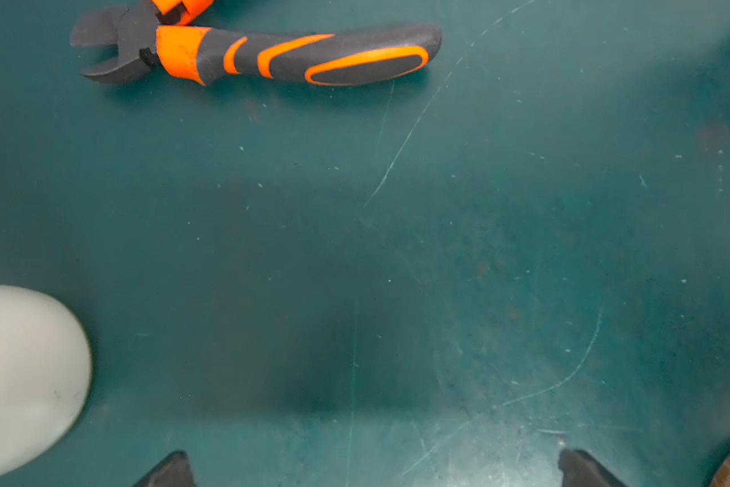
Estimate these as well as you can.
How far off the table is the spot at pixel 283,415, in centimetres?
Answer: 0.0
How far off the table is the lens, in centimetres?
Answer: 16.1
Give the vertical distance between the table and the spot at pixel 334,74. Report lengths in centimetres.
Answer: 1.6
